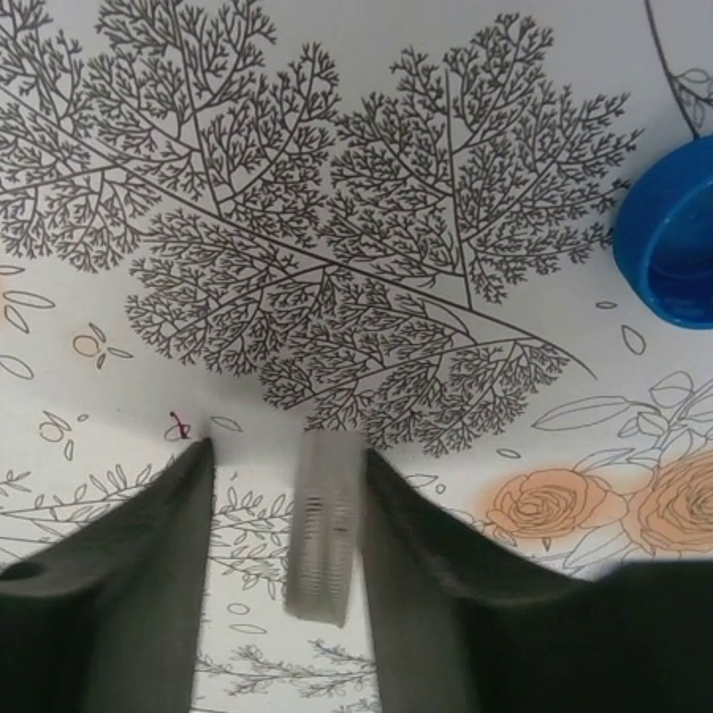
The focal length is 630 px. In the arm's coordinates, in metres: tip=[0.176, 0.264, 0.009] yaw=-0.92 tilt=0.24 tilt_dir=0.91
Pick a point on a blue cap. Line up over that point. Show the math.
Blue cap: at (705, 222)
Spot straight below the gripper: (284, 455)
Offset right in the picture ≈ 0.074 m
Offset up in the picture ≈ 0.061 m
Picture right, in the arm's axes = (cos(yaw), sin(yaw)) = (cos(-0.92), sin(-0.92)) = (0.606, -0.796)
Picture up, in the arm's axes = (-sin(yaw), cos(yaw)) = (0.796, 0.606)
Move = offset right · picture right + offset up · picture up = 0.074 · (0.606, -0.796) + 0.061 · (0.796, 0.606) = (0.093, -0.022) m
Goal = tip + move = (0.176, 0.264) + (0.093, -0.022) = (0.269, 0.242) m
Length of the move = √(0.093² + (-0.022)²) = 0.096 m
Lined up already (within 0.02 m)? 0.096 ≥ 0.02, so no
